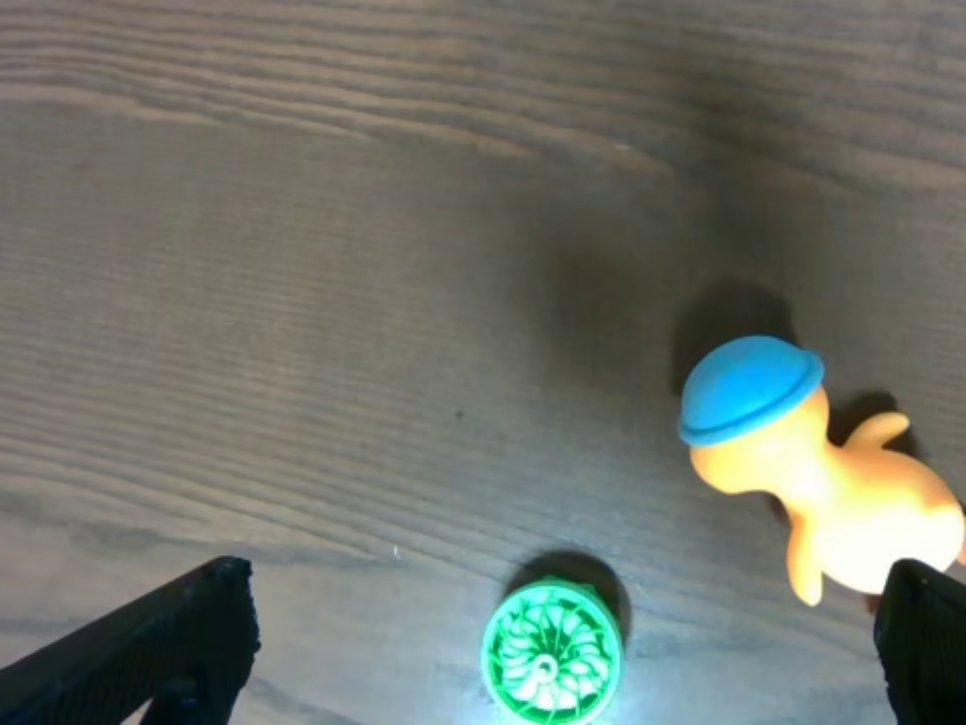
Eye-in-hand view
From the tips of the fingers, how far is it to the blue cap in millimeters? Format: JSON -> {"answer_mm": 139}
